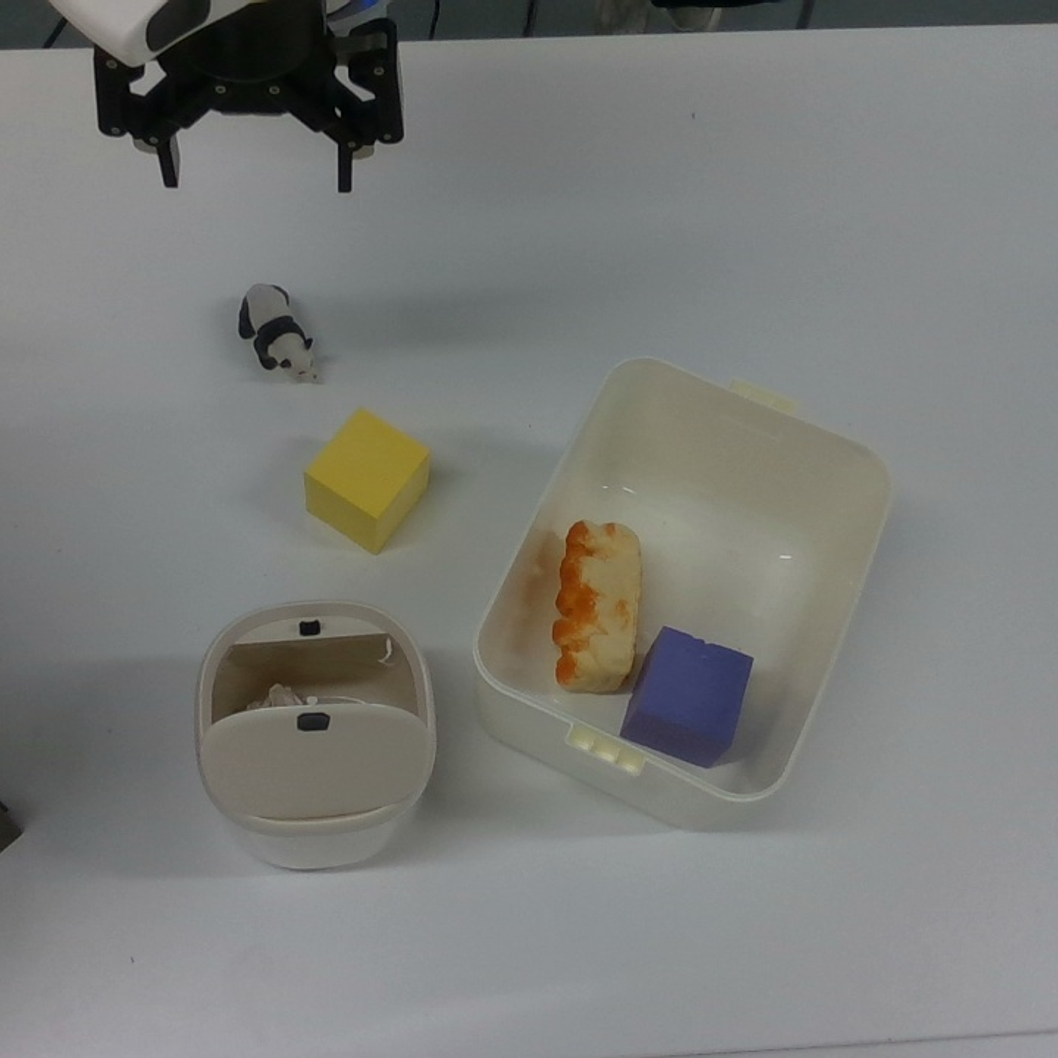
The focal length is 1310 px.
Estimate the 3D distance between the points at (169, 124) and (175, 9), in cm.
14.0
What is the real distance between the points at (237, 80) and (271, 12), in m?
0.042
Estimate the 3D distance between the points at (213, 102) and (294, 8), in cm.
8.3
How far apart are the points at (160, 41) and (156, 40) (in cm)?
0.3
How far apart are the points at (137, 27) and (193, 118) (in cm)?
13.9
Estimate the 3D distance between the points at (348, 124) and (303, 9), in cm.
9.7
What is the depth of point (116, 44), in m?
0.505
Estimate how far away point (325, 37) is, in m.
0.610
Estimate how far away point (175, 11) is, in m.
0.511
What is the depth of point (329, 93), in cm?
65.1
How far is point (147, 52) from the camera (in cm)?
51.8
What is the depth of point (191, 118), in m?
0.641
